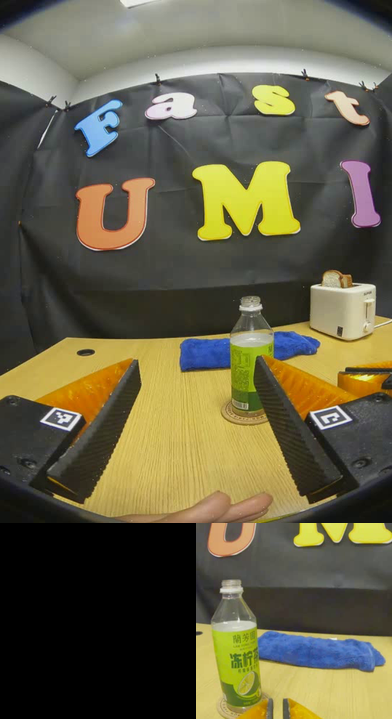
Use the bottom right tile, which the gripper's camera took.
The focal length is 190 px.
If I'm looking through this camera, how far away is pixel (x=198, y=566) in centimetres? Digits only. 83.8
Work out whether pixel (x=209, y=602) or pixel (x=355, y=562) is the more distant one. pixel (x=209, y=602)
Please estimate how far pixel (x=208, y=544) lies from pixel (x=198, y=566). [centimetres] Digits only. 13.5
